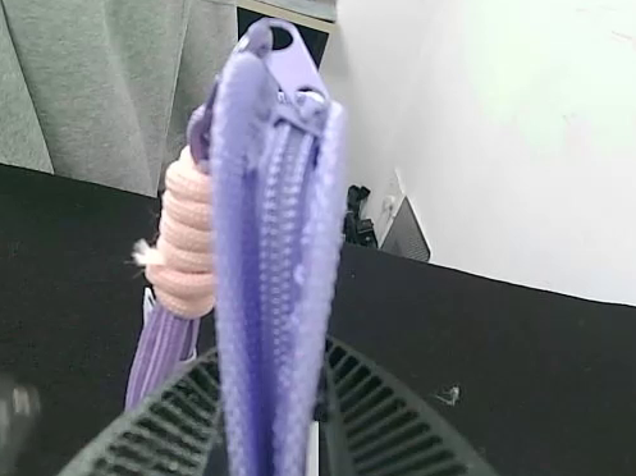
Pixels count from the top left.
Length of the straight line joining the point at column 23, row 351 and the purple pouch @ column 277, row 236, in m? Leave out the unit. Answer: 0.284
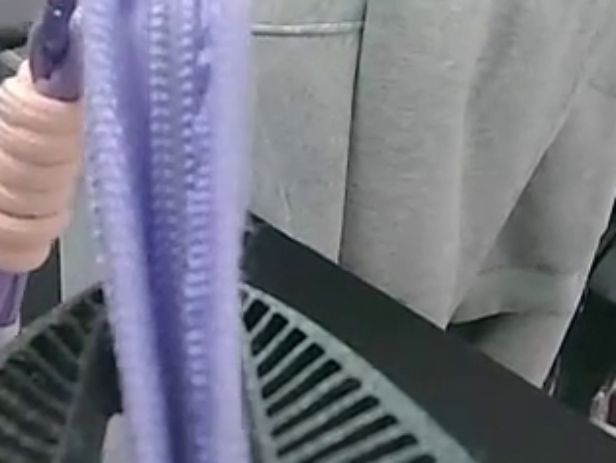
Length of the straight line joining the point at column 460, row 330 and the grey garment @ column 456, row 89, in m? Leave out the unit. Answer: 0.315
